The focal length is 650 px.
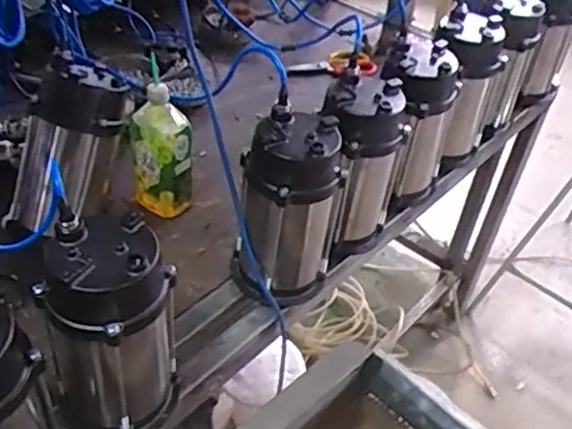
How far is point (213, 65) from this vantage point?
1.42 meters

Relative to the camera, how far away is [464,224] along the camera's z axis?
1.73 metres

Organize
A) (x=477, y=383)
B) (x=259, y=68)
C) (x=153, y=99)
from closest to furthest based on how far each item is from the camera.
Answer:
(x=153, y=99), (x=259, y=68), (x=477, y=383)

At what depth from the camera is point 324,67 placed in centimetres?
143.6

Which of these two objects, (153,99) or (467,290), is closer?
(153,99)

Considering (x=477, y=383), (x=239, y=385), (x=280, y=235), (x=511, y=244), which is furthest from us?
(x=511, y=244)

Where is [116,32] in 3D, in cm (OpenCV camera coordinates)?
(-36.7, -39.5, 140.5)

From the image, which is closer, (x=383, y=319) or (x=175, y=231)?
(x=175, y=231)

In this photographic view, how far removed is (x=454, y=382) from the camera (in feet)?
5.55

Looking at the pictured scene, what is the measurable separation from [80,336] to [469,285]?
140.4 cm

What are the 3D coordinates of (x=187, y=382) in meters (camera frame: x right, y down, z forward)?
(-0.125, 0.214, 0.828)

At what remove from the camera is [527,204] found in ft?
8.63

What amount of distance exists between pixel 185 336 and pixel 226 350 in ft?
0.20

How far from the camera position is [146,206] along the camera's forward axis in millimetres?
1033

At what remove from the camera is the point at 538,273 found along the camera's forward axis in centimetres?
207.6

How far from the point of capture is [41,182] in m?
0.91

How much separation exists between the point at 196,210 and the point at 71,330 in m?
0.46

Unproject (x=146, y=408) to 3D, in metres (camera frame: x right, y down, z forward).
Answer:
(-0.162, 0.225, 0.755)

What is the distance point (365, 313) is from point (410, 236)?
0.862ft

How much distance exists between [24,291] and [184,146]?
0.30m

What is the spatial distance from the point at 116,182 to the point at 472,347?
125.2 cm

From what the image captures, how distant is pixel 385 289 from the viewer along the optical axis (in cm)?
201.1

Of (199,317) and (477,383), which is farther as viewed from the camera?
(477,383)
